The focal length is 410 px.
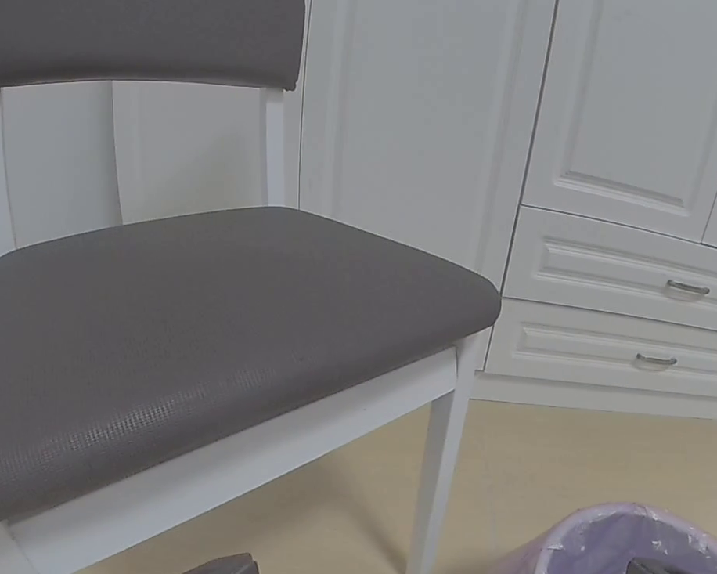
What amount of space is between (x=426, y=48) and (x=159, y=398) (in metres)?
0.681

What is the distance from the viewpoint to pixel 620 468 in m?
0.651

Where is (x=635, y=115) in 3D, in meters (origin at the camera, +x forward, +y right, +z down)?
(0.605, 0.474, -0.330)

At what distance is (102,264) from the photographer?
12.34 inches

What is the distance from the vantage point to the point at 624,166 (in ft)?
2.100

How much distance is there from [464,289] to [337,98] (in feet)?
1.737

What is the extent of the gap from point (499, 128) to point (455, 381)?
0.516 meters

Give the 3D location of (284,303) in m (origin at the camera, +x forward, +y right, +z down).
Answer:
(0.251, -0.045, 0.009)

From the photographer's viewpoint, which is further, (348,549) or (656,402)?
(656,402)

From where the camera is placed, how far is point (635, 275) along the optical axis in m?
0.694

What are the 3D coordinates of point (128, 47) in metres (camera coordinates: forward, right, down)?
(0.390, -0.249, -0.259)

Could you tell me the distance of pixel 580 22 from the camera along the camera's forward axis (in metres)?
0.573

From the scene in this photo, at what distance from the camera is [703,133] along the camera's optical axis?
582mm

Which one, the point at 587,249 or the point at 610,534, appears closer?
the point at 610,534

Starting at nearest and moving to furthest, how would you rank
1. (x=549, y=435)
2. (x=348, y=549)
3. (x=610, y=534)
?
(x=610, y=534)
(x=348, y=549)
(x=549, y=435)

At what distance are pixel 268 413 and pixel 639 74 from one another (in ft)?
2.598

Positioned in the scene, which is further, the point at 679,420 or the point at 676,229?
the point at 679,420

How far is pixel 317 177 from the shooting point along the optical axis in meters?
0.749

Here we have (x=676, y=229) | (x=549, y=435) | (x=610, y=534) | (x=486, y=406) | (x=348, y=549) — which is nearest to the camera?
(x=610, y=534)

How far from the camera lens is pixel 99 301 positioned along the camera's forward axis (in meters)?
0.248

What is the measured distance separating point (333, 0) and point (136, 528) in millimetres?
759

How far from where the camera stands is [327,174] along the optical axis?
0.743 metres

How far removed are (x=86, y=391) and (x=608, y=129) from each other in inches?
31.22
